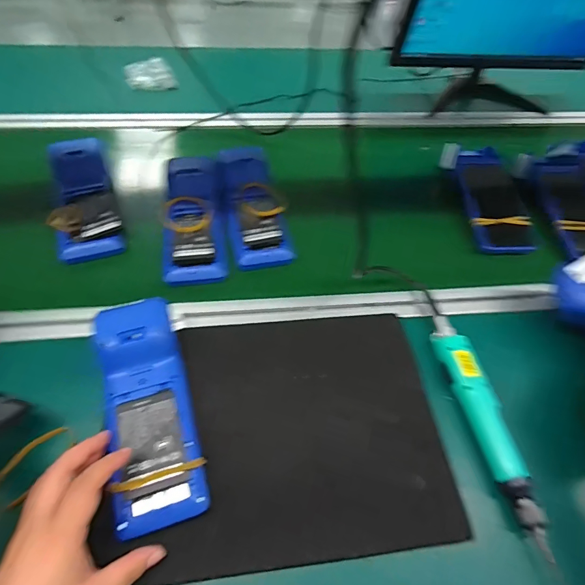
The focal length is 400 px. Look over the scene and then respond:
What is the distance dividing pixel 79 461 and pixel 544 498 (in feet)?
1.646

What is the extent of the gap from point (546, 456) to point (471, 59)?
751 millimetres

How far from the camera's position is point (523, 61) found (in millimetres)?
832

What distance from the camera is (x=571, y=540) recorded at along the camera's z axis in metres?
0.429

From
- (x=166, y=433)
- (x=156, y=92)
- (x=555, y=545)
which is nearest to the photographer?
(x=166, y=433)

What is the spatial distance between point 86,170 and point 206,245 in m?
0.252

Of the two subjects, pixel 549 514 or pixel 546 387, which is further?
pixel 546 387

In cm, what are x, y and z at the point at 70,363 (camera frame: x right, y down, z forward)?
(-26.3, 8.4, 46.1)

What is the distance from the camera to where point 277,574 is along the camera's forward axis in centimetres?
35.6

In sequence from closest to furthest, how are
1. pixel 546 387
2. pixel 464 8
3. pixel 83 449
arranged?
1. pixel 83 449
2. pixel 546 387
3. pixel 464 8

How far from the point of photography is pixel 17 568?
27.9 cm

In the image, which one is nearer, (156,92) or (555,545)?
(555,545)

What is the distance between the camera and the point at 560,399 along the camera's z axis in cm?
49.5

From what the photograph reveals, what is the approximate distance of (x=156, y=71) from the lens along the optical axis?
0.790 metres

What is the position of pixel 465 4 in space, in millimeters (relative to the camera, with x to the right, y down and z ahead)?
(310, -519, 720)

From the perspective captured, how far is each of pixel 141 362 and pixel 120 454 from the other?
0.098 m

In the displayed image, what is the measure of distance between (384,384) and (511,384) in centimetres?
19.1

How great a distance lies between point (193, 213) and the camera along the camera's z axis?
1.908 ft

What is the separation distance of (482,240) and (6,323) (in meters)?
0.658

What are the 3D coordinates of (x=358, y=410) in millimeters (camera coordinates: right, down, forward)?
(80, 145, 489)

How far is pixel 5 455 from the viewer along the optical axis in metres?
0.391

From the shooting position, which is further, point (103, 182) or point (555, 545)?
point (103, 182)

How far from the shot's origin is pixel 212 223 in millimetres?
582
